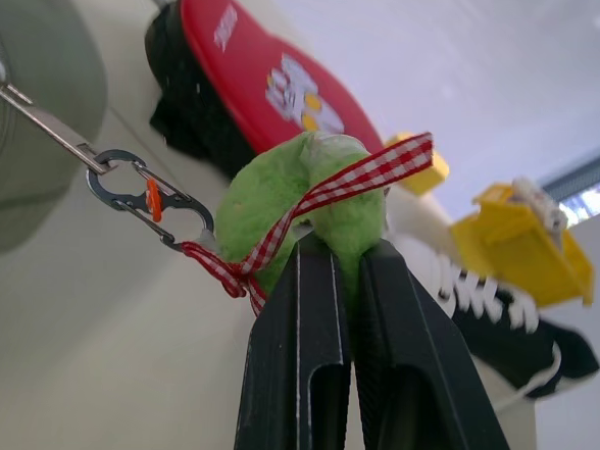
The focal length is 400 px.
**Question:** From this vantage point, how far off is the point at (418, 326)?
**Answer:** 0.064 m

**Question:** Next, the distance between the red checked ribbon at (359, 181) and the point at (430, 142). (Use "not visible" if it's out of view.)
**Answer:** 0.014 m

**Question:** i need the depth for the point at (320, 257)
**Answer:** 0.077 m

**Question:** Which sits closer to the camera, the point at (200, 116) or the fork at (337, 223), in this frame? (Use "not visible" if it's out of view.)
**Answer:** not visible

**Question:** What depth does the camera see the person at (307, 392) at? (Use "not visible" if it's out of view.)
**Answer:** not visible

